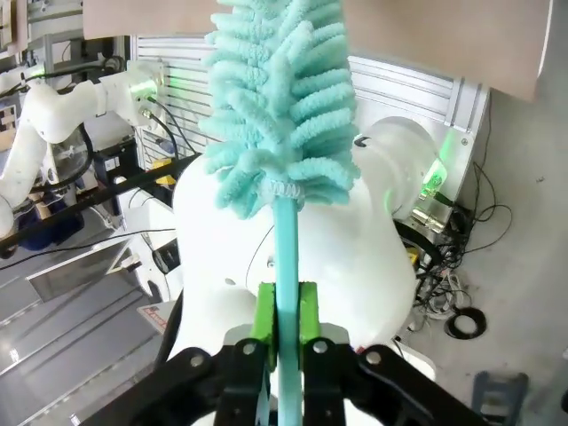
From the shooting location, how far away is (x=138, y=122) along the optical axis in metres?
0.894

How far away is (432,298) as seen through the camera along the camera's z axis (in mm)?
1501

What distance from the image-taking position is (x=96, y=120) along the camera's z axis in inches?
85.92

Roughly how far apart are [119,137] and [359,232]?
2.582 m

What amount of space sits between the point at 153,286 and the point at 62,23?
273.2 cm

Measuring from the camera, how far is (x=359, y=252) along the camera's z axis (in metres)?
0.257

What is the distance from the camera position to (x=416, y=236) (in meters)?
0.499

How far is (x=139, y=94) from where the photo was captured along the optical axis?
834 millimetres

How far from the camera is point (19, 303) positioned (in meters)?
2.688

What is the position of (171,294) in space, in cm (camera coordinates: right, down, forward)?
(-43.7, 29.5, 117.6)

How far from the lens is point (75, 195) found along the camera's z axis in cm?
257.2

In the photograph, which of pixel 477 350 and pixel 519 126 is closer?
pixel 519 126

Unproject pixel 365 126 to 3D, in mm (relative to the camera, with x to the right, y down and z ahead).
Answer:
(149, -169, 557)

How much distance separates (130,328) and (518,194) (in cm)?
376.2

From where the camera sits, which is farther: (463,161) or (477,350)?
(477,350)

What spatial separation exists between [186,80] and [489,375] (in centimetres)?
205.2

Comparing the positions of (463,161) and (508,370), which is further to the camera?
(508,370)
